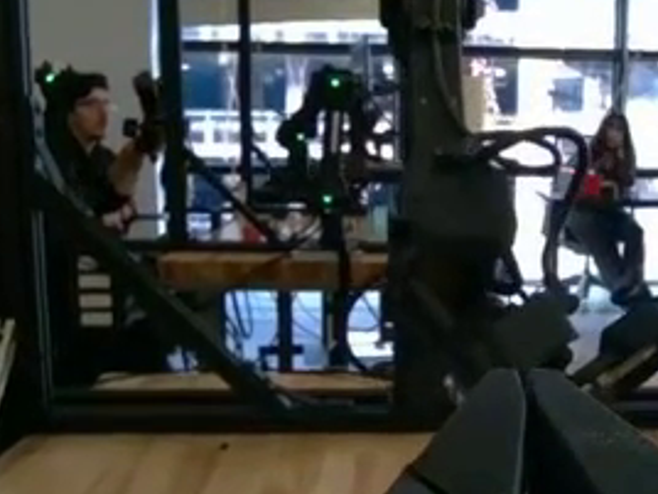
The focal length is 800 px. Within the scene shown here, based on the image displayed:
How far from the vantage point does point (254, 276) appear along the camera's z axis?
5.785ft

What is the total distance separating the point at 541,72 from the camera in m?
4.01

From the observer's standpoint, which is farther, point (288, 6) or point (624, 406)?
point (288, 6)

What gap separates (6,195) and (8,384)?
16.6cm

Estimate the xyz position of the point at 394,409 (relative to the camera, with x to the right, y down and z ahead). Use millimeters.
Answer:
(62, 151, 741)

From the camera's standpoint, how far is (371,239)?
1.85 metres

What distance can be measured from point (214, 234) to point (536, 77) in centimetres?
245.5

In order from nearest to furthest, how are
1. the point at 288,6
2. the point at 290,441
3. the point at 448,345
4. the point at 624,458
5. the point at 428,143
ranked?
the point at 624,458 → the point at 448,345 → the point at 428,143 → the point at 290,441 → the point at 288,6

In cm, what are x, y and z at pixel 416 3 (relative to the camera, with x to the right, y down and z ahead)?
(6.8, -18.6, 61.7)

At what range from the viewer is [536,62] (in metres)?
4.00

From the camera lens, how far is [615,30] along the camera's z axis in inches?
154.54

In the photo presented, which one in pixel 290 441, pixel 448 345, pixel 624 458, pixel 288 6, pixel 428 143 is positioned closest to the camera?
pixel 624 458

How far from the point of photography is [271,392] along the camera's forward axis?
2.484ft

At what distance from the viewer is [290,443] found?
0.72 m

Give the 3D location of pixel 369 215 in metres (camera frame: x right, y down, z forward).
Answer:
(0.101, -0.075, 1.912)

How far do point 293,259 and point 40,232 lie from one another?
1029mm

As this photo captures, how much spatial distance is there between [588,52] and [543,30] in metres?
0.25

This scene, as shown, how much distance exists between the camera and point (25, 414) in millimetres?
759

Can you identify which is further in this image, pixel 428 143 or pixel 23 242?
pixel 23 242

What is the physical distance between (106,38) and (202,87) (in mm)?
431

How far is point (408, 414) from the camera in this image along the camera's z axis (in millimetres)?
739

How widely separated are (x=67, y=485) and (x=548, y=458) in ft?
2.08

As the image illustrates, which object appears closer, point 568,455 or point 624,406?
point 568,455
